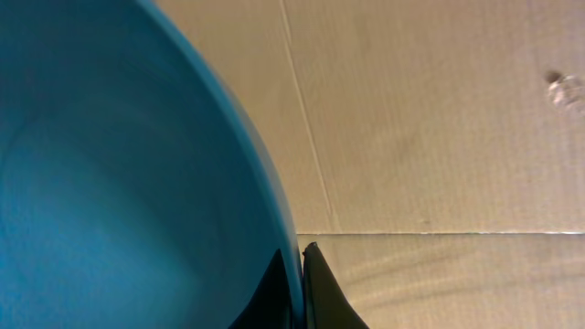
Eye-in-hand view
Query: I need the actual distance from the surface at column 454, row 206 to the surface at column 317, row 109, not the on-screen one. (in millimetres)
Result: 154mm
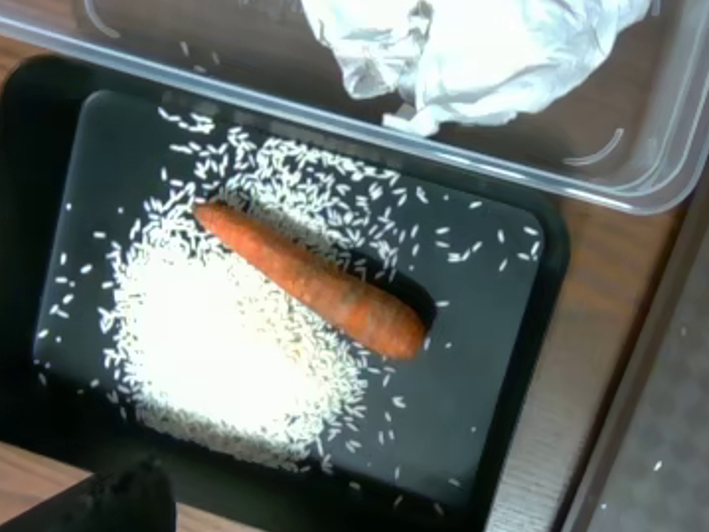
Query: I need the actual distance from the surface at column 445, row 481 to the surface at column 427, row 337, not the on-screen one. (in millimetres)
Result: 76mm
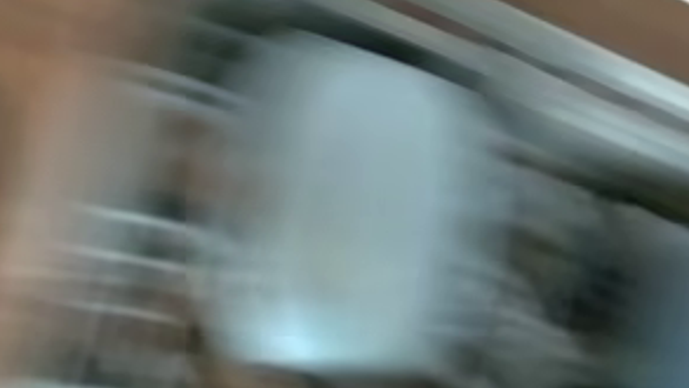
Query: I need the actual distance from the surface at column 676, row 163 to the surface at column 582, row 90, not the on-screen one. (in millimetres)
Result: 67mm
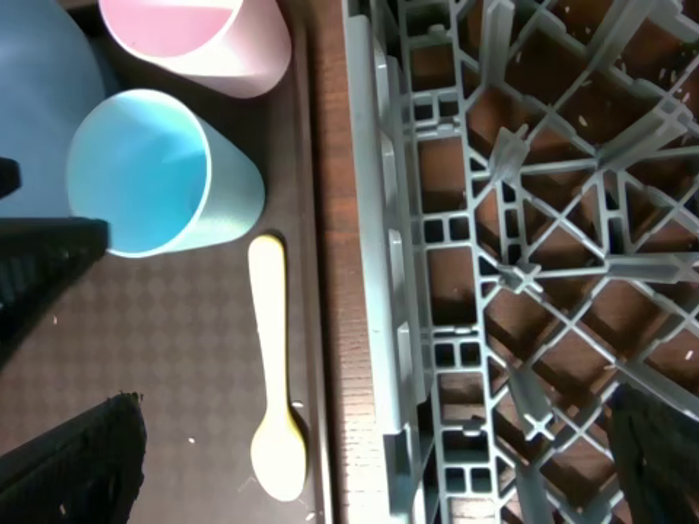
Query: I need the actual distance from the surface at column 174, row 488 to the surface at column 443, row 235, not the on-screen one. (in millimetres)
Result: 234mm
